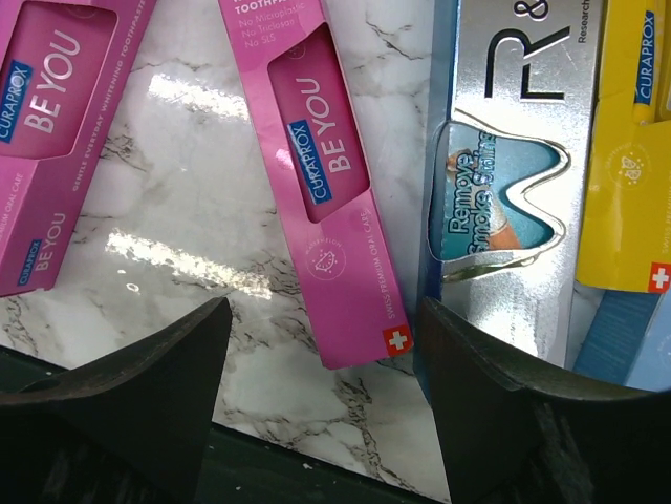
Which way the yellow carton at (625, 246) moves to reach the pink carton at (299, 104), left or right in the image: left.
The answer for where the pink carton at (299, 104) is vertically in the image relative to the yellow carton at (625, 246) is up.
